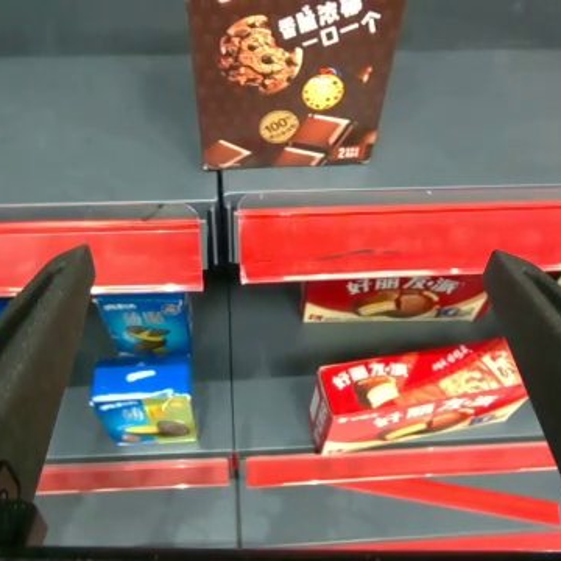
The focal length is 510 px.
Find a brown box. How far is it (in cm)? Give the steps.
Location: (292, 55)
Edges: (197, 84), (385, 84)
Size in pixels = 385 - 197 = 188 px
True size ≈ 9.5 cm
Depth = focal length * true size / size in pixels = 510 * 9.5 / 188 = 25.8 cm
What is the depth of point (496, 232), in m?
0.282
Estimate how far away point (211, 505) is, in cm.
80.0
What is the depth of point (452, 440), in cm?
60.4
